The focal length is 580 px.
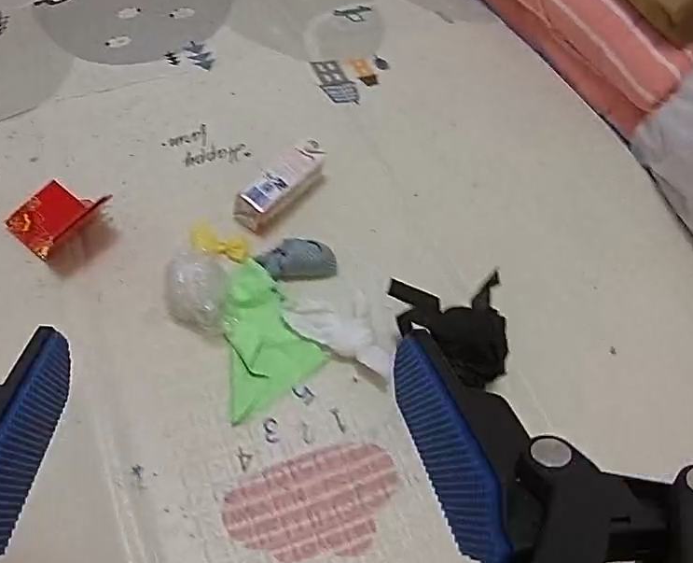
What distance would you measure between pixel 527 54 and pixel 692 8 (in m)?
0.327

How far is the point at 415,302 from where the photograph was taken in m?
0.604

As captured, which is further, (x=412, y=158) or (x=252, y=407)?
(x=412, y=158)

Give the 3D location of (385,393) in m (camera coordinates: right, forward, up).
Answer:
(0.040, 0.559, -0.110)

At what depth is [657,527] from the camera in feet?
0.265

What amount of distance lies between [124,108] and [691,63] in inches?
32.08

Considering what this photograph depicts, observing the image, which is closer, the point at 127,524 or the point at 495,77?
the point at 127,524

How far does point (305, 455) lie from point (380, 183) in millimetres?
342

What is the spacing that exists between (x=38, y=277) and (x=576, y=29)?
82.8cm

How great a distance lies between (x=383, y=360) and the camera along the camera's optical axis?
0.554 metres

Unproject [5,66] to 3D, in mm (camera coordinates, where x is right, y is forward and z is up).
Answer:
(-553, 773, 344)

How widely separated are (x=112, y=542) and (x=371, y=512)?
23.0 centimetres

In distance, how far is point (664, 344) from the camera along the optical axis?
0.613 m

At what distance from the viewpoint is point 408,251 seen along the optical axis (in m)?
0.650

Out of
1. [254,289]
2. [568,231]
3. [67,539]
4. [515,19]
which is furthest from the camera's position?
[515,19]

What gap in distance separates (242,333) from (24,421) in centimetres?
48.0

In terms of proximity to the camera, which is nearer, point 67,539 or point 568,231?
point 67,539

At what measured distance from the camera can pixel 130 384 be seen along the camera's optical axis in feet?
1.736

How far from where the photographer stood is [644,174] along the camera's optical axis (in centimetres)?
76.5

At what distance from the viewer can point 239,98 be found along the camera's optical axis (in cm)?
75.7

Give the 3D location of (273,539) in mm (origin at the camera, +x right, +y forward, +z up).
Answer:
(-54, 470, -228)

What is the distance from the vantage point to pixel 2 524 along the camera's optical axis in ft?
0.247

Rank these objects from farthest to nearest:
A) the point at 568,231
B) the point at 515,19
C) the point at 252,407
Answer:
the point at 515,19, the point at 568,231, the point at 252,407
